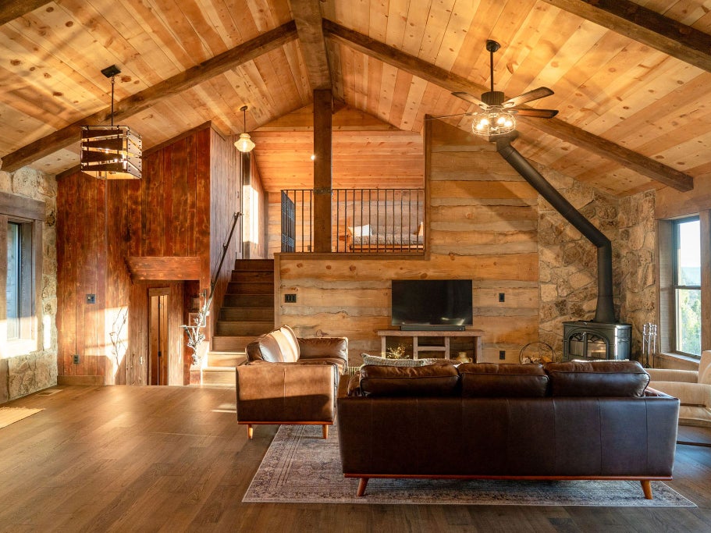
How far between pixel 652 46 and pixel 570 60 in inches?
32.7

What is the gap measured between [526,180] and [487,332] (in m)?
2.17

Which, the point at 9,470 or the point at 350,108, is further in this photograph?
the point at 350,108

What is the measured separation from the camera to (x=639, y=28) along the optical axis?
11.6ft

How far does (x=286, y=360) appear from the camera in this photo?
16.5ft

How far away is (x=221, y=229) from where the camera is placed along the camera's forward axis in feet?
26.0

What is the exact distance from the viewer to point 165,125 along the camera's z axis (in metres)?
6.77

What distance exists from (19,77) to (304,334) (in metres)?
4.49

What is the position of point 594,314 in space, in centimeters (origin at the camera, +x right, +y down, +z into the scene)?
(331, 67, 717)

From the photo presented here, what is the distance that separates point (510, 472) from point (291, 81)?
6065mm

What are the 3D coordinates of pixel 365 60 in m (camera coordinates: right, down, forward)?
(0.13, -2.58, 6.42)

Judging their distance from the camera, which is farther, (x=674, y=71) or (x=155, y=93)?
(x=155, y=93)

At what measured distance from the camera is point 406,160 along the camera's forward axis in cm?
944

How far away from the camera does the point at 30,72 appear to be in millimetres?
4394

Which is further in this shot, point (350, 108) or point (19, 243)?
point (350, 108)

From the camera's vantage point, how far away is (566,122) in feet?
18.2

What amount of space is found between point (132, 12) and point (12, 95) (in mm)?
1384

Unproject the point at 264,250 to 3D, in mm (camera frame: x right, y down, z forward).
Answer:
(-1888, -326, 10606)

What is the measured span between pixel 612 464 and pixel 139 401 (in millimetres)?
4737

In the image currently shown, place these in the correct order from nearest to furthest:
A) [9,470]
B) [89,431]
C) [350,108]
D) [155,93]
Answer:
[9,470] → [89,431] → [155,93] → [350,108]

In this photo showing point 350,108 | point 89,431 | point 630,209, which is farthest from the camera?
point 350,108

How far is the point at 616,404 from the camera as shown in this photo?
3196 mm

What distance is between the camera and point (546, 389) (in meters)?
3.27
